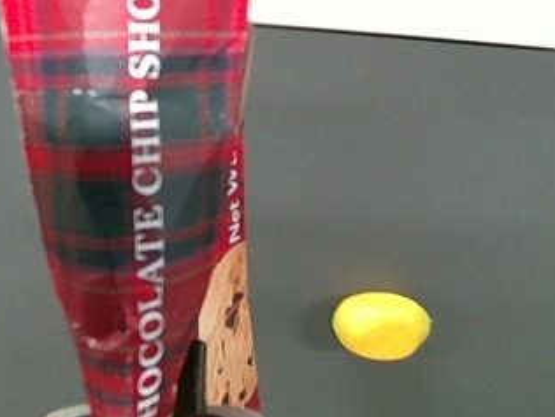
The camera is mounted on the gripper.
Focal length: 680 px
Need the lemon near (380, 324)'s length.
8.4 centimeters
Give your best guess for how wide the lemon near (380, 324) is.
5.6 centimeters
What's the z-distance of the lemon near (380, 324) from the camera?
57.7 centimeters
